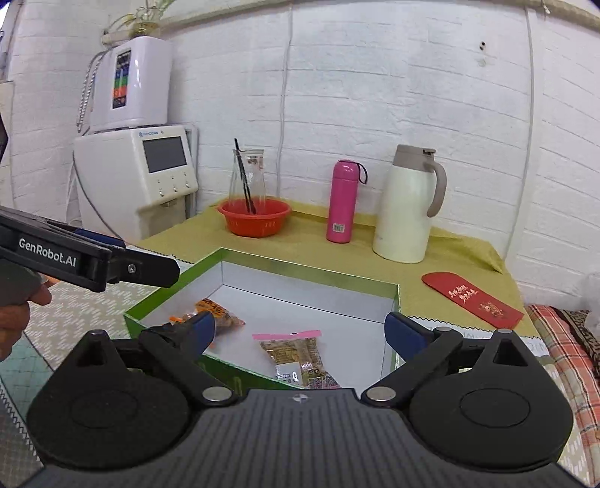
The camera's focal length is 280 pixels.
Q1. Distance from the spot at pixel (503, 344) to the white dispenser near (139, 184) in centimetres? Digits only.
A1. 79.8

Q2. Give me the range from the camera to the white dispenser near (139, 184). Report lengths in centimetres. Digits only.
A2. 65.6

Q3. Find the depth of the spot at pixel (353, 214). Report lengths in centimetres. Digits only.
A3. 68.4

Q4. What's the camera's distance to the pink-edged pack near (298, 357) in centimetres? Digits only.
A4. 27.8

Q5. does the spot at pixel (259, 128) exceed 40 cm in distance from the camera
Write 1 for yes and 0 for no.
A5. 1

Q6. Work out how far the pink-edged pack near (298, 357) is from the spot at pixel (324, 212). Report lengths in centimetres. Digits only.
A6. 52.4

